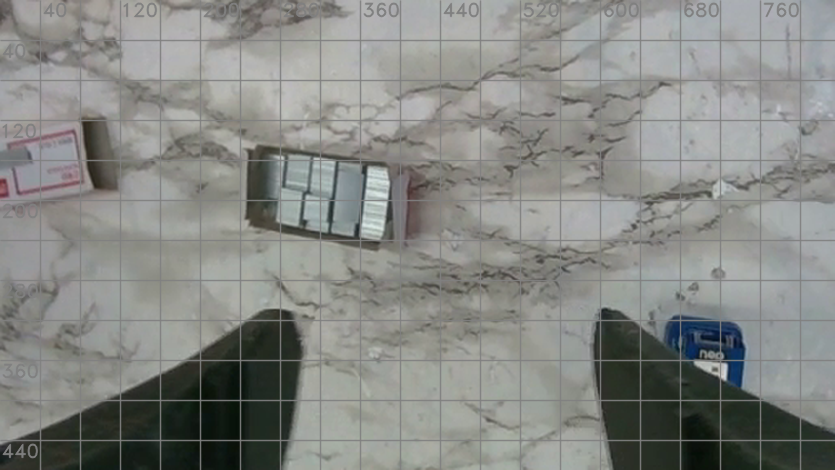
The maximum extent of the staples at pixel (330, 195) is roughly 7.7 cm.
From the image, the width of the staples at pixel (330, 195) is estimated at 4.0 cm.
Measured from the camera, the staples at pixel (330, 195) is 33.4 cm away.
